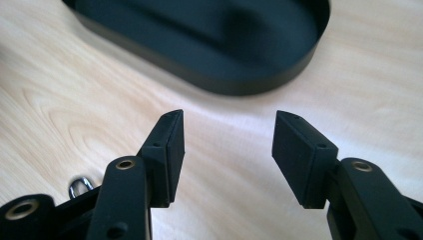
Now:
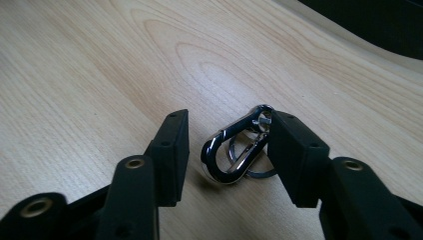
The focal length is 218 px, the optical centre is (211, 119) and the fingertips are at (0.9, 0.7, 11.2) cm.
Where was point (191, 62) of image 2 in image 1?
[78, 138]
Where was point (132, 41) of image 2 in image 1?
[41, 129]
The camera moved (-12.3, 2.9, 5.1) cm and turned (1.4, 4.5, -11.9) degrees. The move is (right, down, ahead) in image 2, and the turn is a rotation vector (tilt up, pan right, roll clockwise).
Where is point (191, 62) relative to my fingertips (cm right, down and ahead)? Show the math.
In image 1: (78, 138)
Lens distortion: small
With the camera's turn undone = (78, 138) rotated by (-1.4, -4.5, 11.9) degrees = (52, 113)
Disparity in x = 52 - 191 = -139 px
Pixels from centre = 52 - 211 = -159 px
Depth = (focal length · move right - pixels from centre · move ahead) / disparity = (218 · (-12.3) - (-159) · 5.1) / (-139) = (-2681.4 - (-810.9)) / (-139) = -1870.5 / (-139) = 13.5 cm
Right of the camera = (x - centre x) · depth / focal length = (191 - 211) · 13.5 / 218 = -1.2 cm
Down from the camera = (y - centre y) · depth / focal length = (62 - 119) · 13.5 / 218 = -3.5 cm
From the fingertips = (right, down, depth) - fingertips = (-1.2, -3.5, 13.5) - (0.9, 0.7, 11.2) = (-2.1, -4.2, 2.3) cm
Is that point where the fingertips would close? no
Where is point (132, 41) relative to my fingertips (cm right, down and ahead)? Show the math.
In image 1: (41, 129)
Lens distortion: small
With the camera's turn undone = (41, 129) rotated by (-1.4, -4.5, 11.9) degrees = (13, 96)
Disparity in x = 13 - 132 = -119 px
Pixels from centre = 13 - 211 = -198 px
Depth = (focal length · move right - pixels from centre · move ahead) / disparity = (218 · (-12.3) - (-198) · 5.1) / (-119) = (-2681.4 - (-1009.8)) / (-119) = -1671.6 / (-119) = 14.0 cm
Right of the camera = (x - centre x) · depth / focal length = (132 - 211) · 14.0 / 218 = -5.1 cm
Down from the camera = (y - centre y) · depth / focal length = (41 - 119) · 14.0 / 218 = -5.0 cm
From the fingertips = (right, down, depth) - fingertips = (-5.1, -5.0, 14.0) - (0.9, 0.7, 11.2) = (-6.0, -5.7, 2.8) cm
Is that point where the fingertips would close? no
